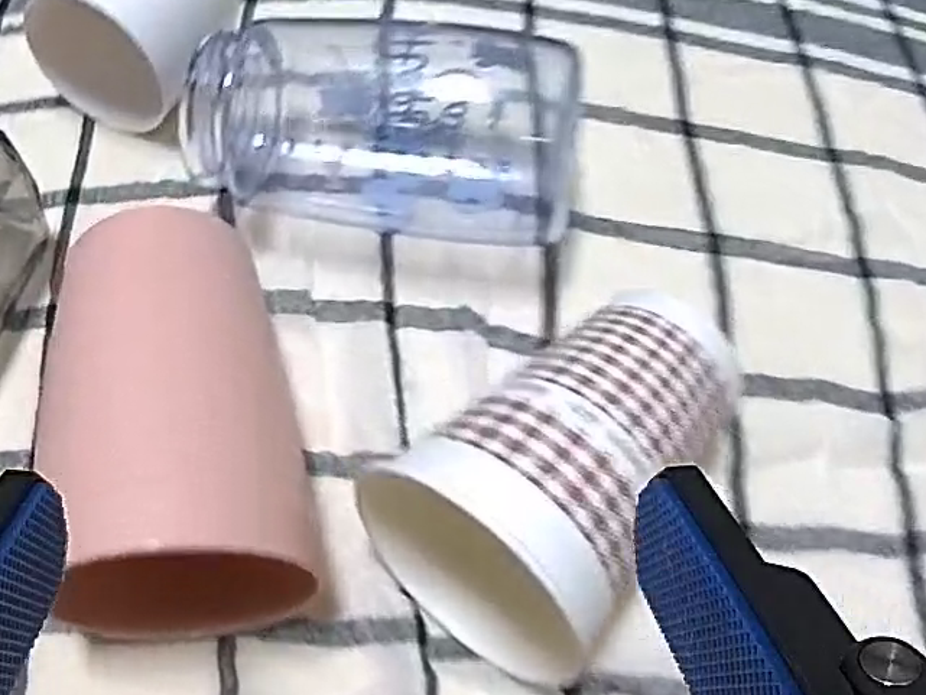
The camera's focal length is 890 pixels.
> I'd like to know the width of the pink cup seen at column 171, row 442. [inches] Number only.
2.6
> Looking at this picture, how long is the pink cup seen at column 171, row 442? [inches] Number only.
4.8
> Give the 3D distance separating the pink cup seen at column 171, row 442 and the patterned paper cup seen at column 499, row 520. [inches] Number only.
3.0
